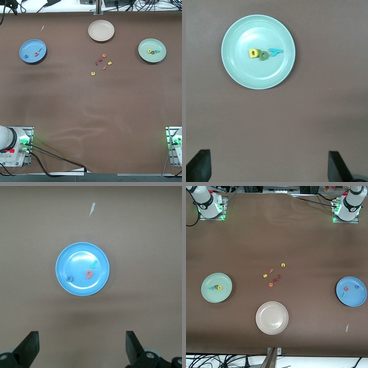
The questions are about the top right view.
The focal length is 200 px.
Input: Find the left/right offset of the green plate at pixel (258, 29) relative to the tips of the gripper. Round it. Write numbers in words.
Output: six centimetres left
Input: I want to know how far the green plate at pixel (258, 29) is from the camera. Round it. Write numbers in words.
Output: fifty-five centimetres
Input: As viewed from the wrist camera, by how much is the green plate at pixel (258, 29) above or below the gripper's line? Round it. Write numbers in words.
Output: sixteen centimetres up
